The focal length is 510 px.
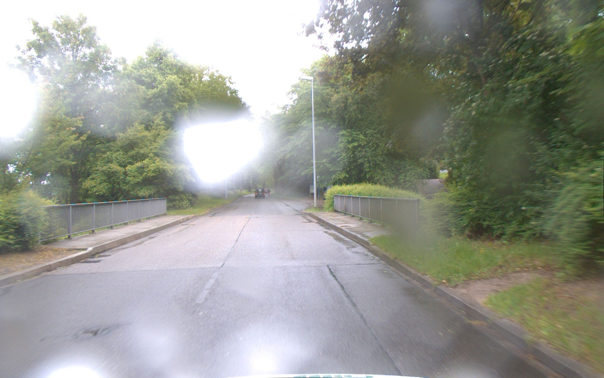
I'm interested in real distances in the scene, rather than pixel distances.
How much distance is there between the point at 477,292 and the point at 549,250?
2.20 m

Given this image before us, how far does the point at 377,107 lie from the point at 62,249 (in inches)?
1115

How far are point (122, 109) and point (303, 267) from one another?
27.5 meters

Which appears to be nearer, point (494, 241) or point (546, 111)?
point (546, 111)

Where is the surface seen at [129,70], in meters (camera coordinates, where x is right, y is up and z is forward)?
(-14.15, 8.76, 40.37)

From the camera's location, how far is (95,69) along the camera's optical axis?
33.1 m

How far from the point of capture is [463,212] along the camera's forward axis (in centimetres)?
1196

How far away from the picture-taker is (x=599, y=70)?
693cm

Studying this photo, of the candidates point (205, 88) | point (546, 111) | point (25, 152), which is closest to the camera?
point (546, 111)

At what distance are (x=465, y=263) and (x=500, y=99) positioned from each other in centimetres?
316

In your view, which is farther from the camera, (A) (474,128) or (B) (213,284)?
(A) (474,128)

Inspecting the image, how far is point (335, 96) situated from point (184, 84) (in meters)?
13.0

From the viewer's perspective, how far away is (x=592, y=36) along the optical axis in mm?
5286

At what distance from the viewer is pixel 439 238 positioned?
11.4 meters

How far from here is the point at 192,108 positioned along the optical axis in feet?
140

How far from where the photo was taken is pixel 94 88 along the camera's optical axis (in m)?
31.9

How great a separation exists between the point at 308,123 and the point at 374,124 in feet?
15.6

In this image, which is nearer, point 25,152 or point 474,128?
point 474,128

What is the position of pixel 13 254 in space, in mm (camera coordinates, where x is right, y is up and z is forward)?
(-6561, -1461, 11334)

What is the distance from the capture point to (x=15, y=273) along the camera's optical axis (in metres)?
9.83

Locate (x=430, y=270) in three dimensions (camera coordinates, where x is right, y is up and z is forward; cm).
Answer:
(211, -137, 865)

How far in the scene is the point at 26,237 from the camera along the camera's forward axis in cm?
1172

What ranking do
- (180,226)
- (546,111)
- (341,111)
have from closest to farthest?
(546,111) < (180,226) < (341,111)
